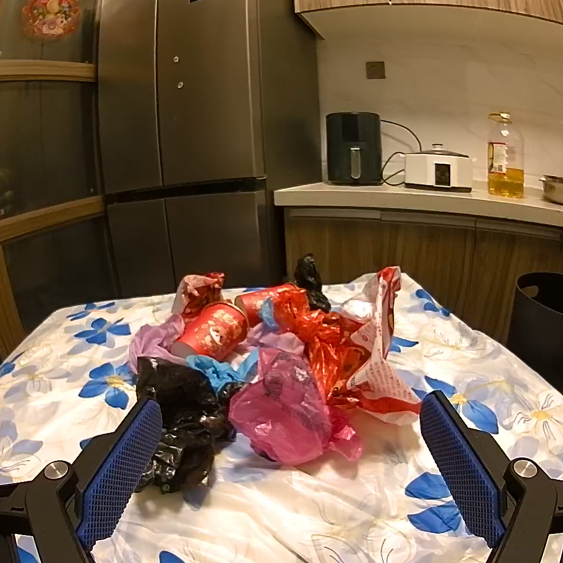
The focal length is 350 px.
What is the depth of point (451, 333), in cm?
48.4
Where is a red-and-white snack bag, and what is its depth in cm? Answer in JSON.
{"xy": [379, 365], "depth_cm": 24.8}
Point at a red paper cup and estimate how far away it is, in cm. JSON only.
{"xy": [213, 333], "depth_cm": 38.6}
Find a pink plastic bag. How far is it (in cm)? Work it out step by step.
Location: (290, 416)
Endpoints: (251, 445), (321, 394)
Span in the image = √((321 - 251)² + (445 - 394)²) = 87 px
Real span ≈ 6.7 cm
Depth = focal length × real span / span in the image = 350 × 6.7 / 87 = 27.0 cm
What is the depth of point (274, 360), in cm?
27.0
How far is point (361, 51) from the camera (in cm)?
125.6
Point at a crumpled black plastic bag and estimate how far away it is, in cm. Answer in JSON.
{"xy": [182, 422], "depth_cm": 26.3}
